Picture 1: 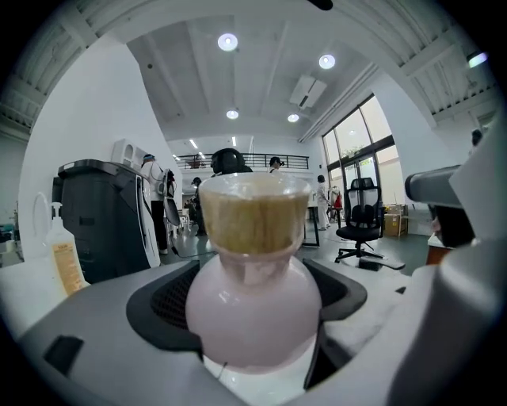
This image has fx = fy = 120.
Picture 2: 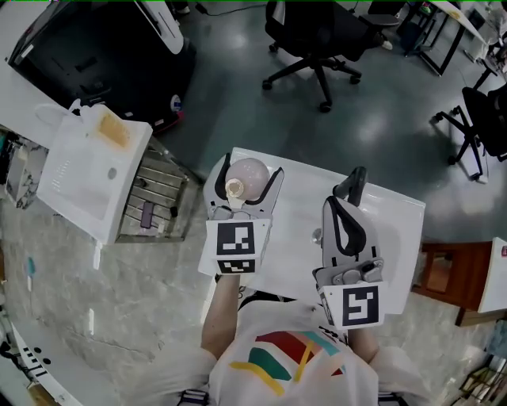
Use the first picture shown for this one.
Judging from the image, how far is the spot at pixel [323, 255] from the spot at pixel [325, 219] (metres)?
2.23

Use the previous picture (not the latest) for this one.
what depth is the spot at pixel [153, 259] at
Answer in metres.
0.75

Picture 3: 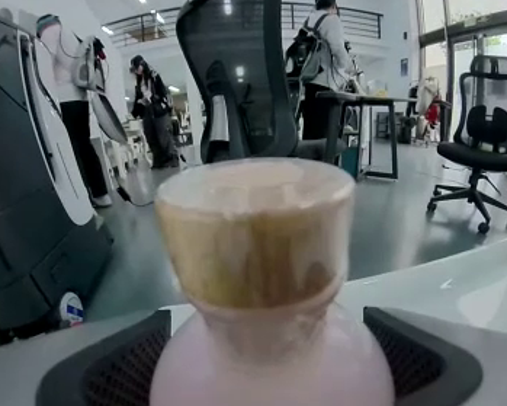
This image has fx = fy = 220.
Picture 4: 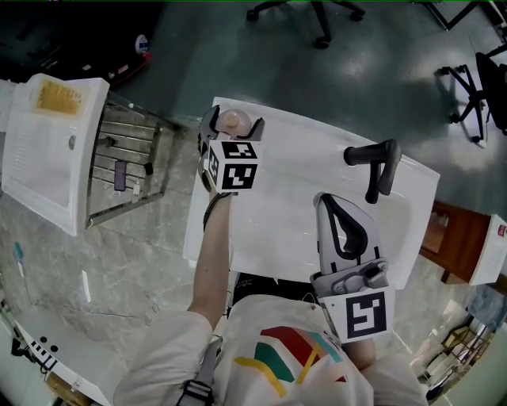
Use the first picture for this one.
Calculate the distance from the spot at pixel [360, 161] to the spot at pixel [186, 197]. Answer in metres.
7.96

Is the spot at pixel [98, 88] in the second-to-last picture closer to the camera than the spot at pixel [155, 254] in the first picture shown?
no

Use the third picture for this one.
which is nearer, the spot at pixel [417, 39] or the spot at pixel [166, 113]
spot at pixel [166, 113]

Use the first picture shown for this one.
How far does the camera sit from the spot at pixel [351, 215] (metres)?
1.43

